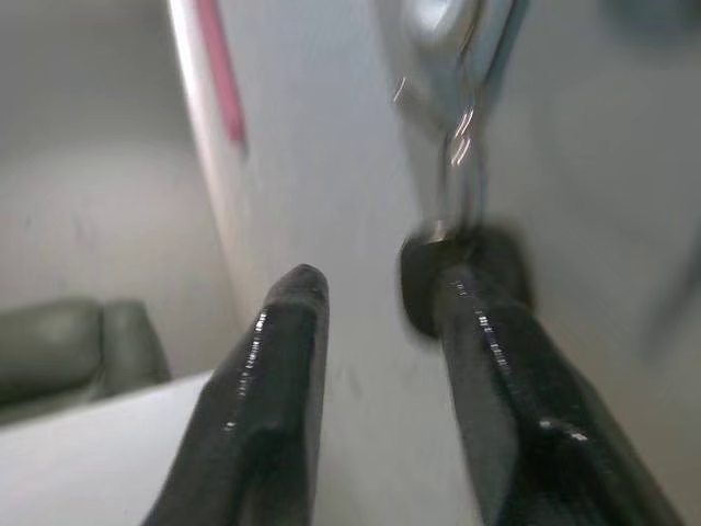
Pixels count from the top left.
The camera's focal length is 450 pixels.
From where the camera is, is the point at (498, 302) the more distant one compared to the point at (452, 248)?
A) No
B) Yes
A
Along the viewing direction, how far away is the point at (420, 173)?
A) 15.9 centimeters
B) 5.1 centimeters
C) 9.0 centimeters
A
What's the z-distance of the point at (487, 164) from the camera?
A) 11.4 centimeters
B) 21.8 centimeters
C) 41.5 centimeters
A
